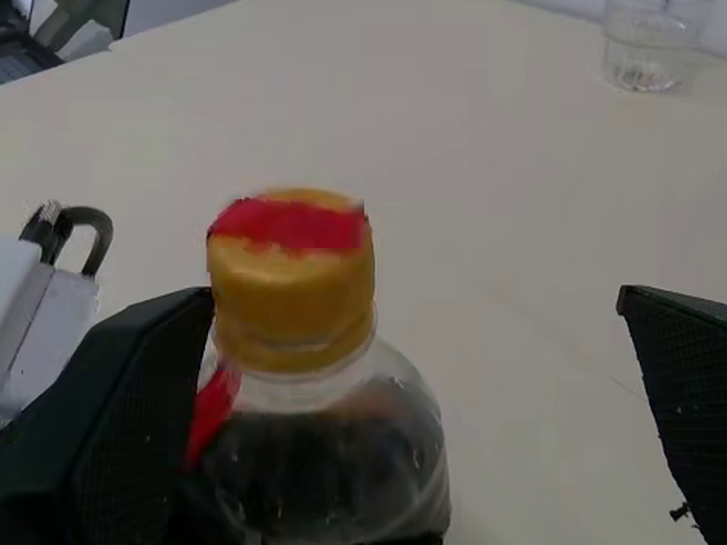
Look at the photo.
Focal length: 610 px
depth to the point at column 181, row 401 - 8.6 cm
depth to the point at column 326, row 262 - 9.7 cm
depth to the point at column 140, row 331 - 7.5 cm
